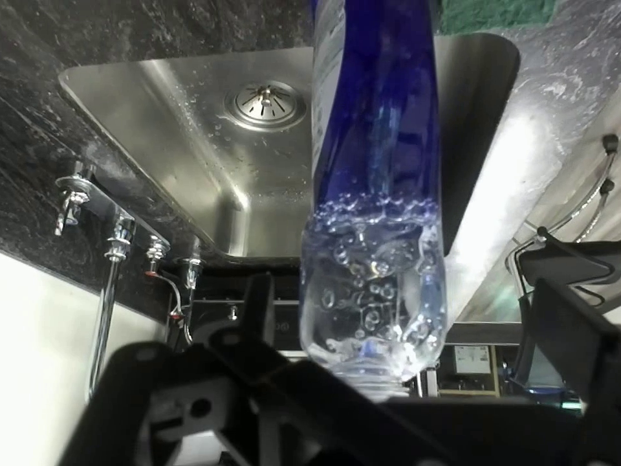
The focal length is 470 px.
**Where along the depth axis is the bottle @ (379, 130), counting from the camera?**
0.207 m or so.

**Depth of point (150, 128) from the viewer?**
Depth: 0.601 m.

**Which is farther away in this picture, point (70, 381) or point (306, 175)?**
Point (306, 175).

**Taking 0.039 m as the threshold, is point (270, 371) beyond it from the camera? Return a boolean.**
true

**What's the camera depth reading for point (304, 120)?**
Estimated at 0.704 m.

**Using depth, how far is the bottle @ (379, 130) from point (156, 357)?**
Straight line: 0.140 m.

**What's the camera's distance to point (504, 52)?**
Close to 0.380 m.

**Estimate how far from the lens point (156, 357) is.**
It's 0.106 m away.

